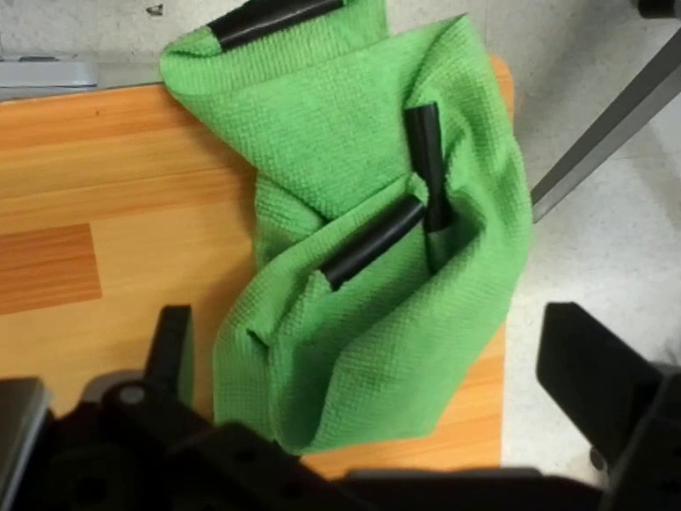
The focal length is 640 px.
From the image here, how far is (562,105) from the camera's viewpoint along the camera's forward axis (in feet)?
3.169

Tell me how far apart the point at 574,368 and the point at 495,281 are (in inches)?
3.81

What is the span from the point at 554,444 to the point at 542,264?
0.334 meters

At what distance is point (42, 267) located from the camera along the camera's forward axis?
0.239m

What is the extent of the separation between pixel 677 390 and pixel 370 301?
140 mm

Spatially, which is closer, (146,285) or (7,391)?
(7,391)

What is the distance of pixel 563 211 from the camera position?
100.3cm

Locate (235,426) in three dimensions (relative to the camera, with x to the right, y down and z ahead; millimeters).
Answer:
(-16, 26, 97)

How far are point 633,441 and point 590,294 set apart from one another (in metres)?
1.021

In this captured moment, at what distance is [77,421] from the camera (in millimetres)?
109

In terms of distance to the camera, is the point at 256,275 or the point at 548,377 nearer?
the point at 548,377

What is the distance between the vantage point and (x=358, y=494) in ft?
0.285

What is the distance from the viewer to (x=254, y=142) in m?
0.228

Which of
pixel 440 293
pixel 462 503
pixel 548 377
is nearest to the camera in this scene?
pixel 462 503

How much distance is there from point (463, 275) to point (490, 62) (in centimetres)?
8.6

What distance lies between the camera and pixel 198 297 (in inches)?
10.41

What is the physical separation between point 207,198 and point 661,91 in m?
0.715

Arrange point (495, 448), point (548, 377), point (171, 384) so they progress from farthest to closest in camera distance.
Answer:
point (495, 448), point (548, 377), point (171, 384)

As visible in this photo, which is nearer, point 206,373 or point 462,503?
point 462,503

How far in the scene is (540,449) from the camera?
113.8 cm

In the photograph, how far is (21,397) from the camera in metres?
0.104

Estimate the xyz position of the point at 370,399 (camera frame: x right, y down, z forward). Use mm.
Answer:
(10, 52, 237)

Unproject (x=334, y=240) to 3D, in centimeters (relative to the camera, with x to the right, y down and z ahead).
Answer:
(-0.3, -0.6, 25.0)
